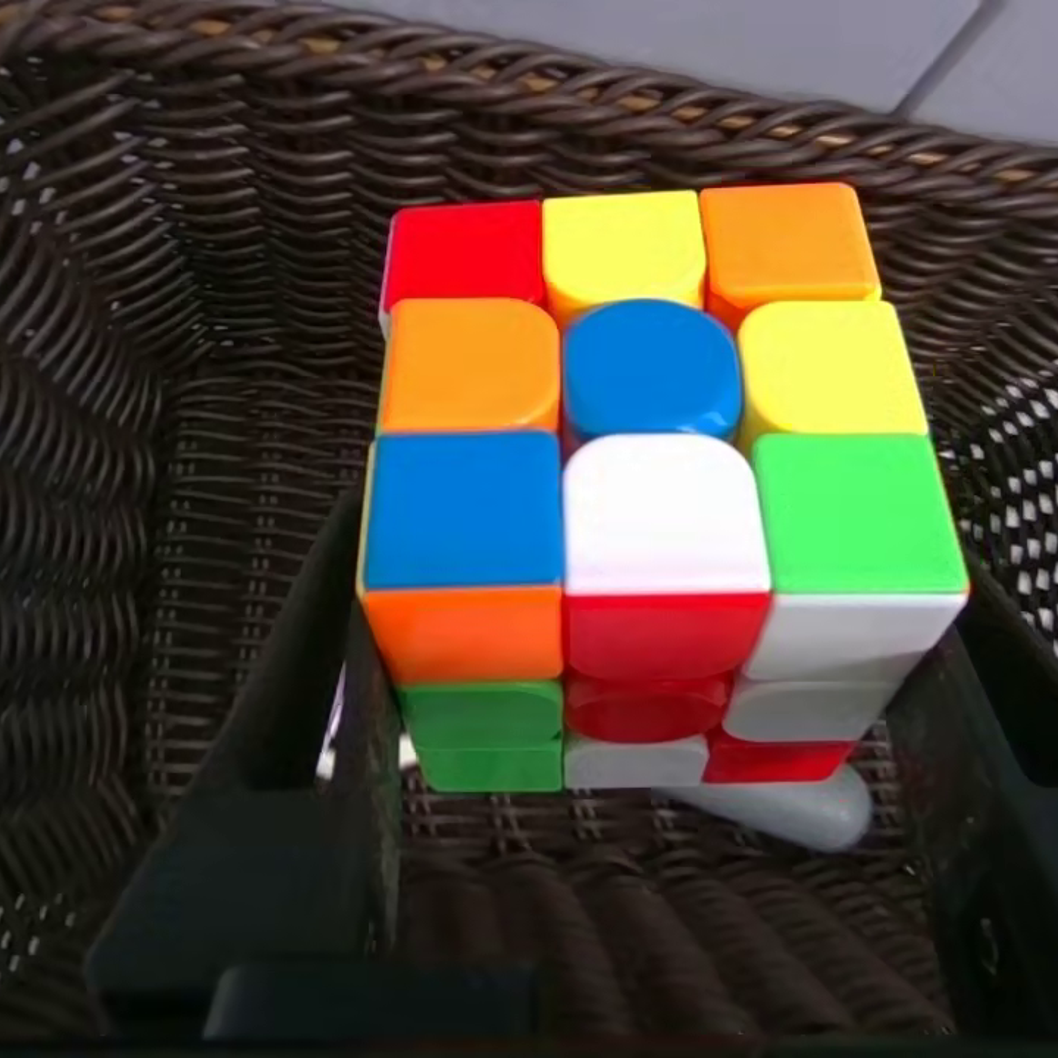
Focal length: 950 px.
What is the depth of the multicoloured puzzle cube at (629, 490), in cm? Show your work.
True size ~ 5.8 cm
Edges: (367, 503), (939, 476)
Size in the image = sqrt((939 - 367)**2 + (503 - 476)**2) = 573 px
Depth = focal length * true size / size in the image = 950 * 5.8 / 573 = 9.6 cm
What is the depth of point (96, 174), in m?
0.192
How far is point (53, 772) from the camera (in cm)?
20.0
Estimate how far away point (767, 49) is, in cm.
18.2
